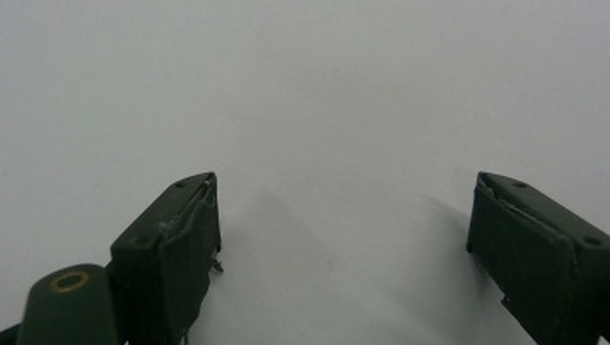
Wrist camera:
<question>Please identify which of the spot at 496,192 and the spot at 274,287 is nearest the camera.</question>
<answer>spot at 496,192</answer>
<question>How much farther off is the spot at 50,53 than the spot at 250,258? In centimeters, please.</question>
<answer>4.2</answer>
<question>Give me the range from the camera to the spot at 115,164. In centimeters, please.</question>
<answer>12.4</answer>
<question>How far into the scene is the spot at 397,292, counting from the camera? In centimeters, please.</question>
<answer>10.2</answer>
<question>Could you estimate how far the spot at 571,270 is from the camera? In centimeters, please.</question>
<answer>6.0</answer>
